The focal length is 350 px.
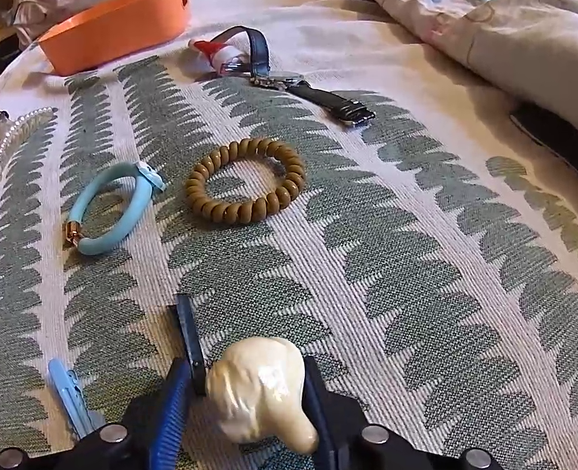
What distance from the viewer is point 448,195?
0.569ft

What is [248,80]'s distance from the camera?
26.5 centimetres

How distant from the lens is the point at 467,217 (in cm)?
16.3

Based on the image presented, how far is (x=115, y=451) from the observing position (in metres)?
0.062

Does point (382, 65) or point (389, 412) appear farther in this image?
point (382, 65)

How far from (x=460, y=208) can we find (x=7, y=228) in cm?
28.3

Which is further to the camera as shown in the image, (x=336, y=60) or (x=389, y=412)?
(x=336, y=60)

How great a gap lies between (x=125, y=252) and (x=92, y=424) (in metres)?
0.084

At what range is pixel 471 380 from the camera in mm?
116

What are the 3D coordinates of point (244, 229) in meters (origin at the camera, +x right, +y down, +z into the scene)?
(-0.019, -0.003, 0.155)

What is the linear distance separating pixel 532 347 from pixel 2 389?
247 mm

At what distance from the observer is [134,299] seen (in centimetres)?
14.3

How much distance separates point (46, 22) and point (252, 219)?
100.0 centimetres

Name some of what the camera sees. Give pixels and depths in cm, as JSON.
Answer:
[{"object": "slim dark hair clip", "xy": [189, 334], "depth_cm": 12.7}]

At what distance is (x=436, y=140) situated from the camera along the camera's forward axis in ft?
0.687

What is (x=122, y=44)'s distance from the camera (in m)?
0.355

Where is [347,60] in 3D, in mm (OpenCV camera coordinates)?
(57, -163, 301)

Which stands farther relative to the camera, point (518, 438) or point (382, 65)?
point (382, 65)
